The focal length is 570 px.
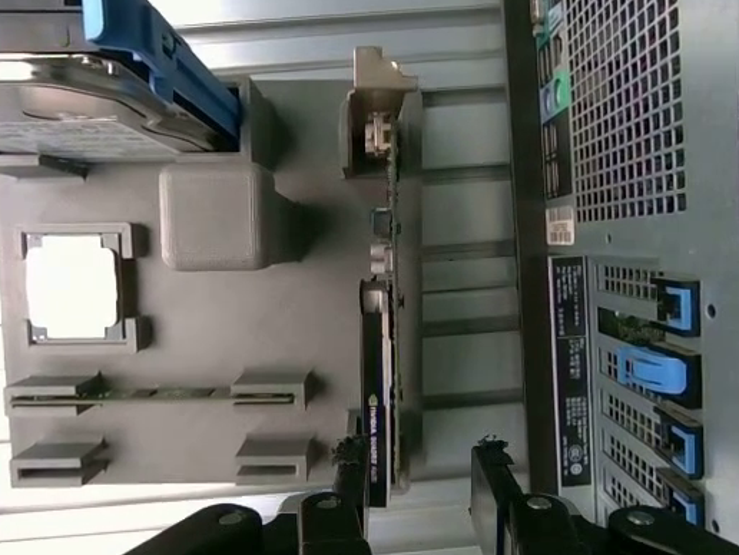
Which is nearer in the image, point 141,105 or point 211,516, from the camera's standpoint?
point 211,516

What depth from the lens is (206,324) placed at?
0.966 ft

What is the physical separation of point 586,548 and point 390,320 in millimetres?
137

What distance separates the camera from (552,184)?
0.264 meters

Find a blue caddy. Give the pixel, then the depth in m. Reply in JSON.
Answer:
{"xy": [149, 46], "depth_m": 0.148}

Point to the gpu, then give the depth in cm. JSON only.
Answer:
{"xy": [378, 377], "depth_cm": 22.0}

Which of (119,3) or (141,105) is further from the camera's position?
(141,105)

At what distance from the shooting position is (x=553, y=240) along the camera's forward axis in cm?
26.9

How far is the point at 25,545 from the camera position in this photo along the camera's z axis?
313mm

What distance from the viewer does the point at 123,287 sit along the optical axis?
0.287 meters

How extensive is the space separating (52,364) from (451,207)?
0.222 metres

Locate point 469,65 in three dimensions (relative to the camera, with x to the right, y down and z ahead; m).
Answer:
(0.051, -0.108, 0.290)

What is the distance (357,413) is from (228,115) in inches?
6.16

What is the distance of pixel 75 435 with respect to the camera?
0.297 metres

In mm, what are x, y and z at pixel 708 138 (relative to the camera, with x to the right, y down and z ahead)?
(86, -35, 140)

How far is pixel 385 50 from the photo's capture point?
0.291 metres

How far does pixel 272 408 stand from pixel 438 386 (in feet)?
0.290

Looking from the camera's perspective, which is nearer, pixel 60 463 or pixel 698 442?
pixel 698 442

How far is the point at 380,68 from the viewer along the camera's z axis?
0.552ft
